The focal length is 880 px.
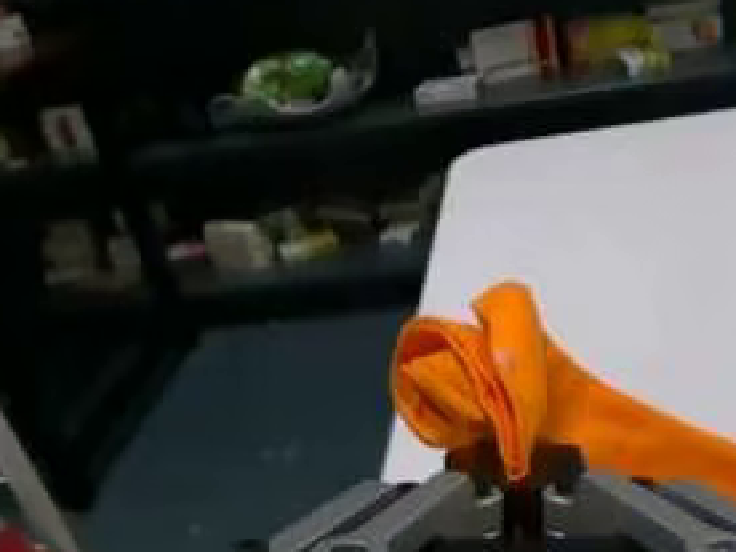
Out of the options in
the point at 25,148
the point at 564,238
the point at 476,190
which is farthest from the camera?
the point at 25,148

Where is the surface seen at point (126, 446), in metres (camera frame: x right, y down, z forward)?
(-0.498, 0.356, 1.914)

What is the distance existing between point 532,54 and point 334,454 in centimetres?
90.8

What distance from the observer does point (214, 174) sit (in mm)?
2180

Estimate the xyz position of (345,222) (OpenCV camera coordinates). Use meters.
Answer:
(-0.048, -0.127, 2.103)

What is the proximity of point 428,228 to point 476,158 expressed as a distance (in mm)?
1379

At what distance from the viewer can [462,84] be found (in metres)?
1.788

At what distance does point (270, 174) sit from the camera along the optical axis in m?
2.152

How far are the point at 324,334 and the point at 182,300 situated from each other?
0.332 meters

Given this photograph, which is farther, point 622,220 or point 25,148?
point 25,148

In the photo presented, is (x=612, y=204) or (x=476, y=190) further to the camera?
(x=476, y=190)

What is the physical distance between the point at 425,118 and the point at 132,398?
35.77 inches

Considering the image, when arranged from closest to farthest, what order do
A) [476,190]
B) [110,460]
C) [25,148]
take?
[476,190], [110,460], [25,148]

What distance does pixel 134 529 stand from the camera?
168.1 cm

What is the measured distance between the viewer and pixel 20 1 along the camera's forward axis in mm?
1811

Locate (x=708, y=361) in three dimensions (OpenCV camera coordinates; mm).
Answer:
(158, 40, 394)

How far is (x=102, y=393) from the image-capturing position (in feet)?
6.464

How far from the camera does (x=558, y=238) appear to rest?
0.529 m

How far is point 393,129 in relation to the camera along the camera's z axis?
1.783 m

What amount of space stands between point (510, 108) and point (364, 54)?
0.396 metres

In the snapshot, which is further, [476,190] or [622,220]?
[476,190]

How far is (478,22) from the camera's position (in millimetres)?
1915

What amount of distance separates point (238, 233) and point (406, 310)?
16.89 inches
